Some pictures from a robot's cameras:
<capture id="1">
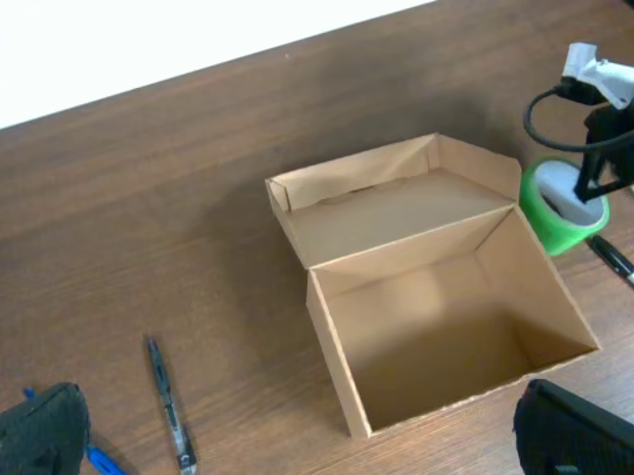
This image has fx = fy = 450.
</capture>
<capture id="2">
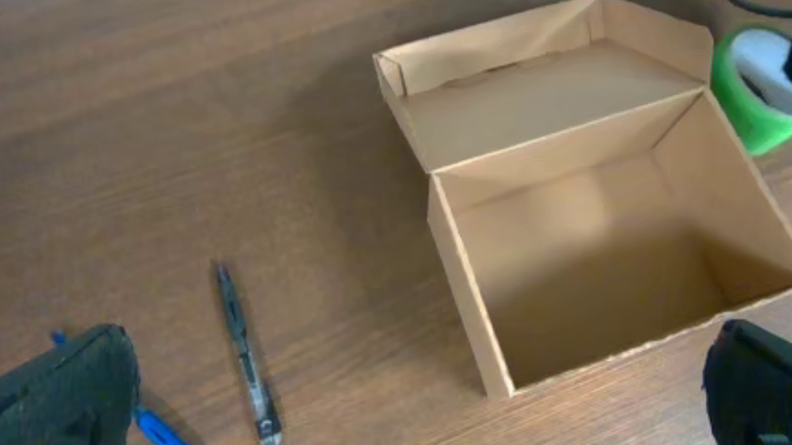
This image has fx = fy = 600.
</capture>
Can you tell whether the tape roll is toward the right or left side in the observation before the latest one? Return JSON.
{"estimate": "right"}

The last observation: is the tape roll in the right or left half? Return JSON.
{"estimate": "right"}

